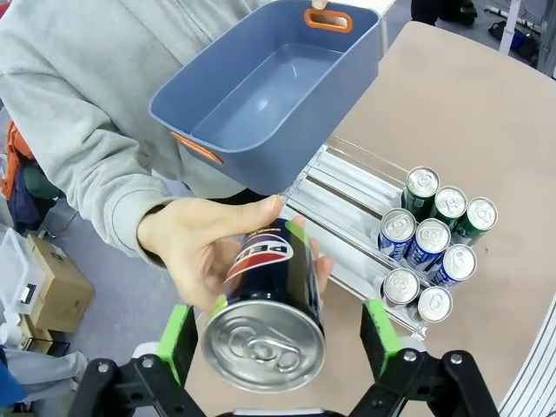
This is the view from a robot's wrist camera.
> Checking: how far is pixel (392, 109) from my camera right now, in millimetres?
664mm.
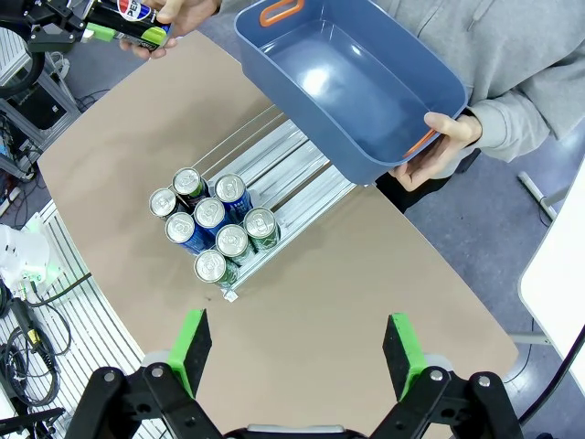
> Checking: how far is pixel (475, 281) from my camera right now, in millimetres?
1542mm.
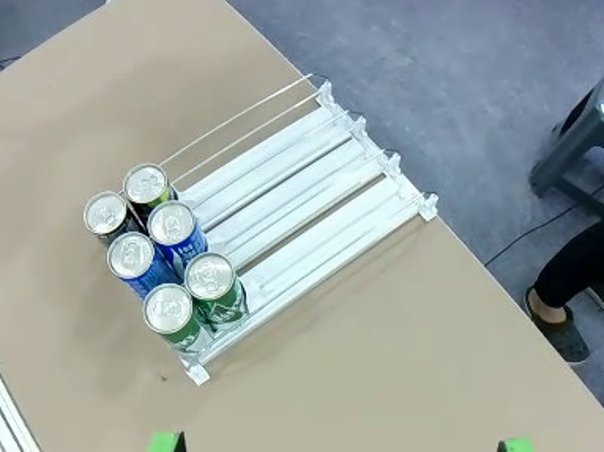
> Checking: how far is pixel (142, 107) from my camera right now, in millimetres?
828mm.
